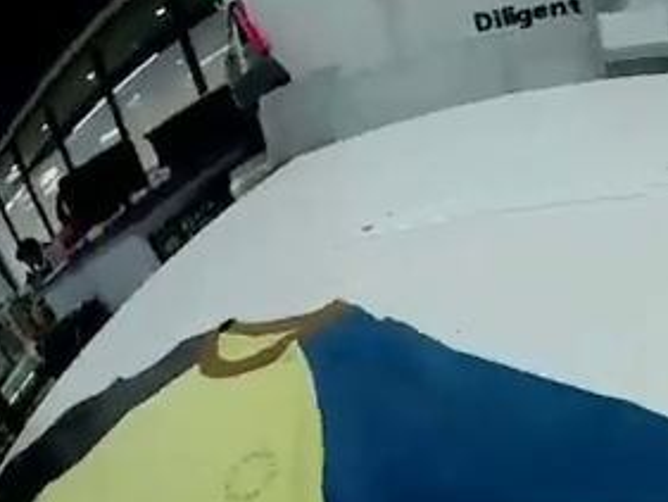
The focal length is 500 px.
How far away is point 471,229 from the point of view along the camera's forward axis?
0.291m

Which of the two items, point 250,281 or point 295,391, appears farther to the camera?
point 250,281

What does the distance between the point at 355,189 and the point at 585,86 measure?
307 mm

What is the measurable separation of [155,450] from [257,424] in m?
0.069

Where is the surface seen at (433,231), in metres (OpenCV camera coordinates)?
(0.060, -0.012, 0.305)

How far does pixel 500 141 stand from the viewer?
41.6cm

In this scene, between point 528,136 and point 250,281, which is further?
point 528,136

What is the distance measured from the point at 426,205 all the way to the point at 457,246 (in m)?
0.072

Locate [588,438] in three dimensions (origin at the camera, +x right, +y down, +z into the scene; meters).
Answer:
(0.079, 0.058, 0.134)

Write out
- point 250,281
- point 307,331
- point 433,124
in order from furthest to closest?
1. point 433,124
2. point 250,281
3. point 307,331

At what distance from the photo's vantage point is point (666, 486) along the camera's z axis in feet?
0.352

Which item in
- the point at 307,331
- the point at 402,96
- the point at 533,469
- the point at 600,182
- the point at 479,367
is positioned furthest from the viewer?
the point at 402,96

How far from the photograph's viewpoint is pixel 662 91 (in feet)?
1.432

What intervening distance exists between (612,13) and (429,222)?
88.2 centimetres

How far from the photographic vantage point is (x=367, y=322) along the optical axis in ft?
0.785

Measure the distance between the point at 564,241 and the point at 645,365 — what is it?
10.2 cm

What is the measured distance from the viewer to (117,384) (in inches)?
12.80

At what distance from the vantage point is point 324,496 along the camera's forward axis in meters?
0.163

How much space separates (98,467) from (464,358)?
0.711 feet

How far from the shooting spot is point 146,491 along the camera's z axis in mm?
214

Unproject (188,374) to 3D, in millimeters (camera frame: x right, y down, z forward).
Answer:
(-88, 64, 281)

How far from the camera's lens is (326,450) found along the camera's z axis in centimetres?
18.1

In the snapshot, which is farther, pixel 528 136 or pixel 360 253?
pixel 528 136
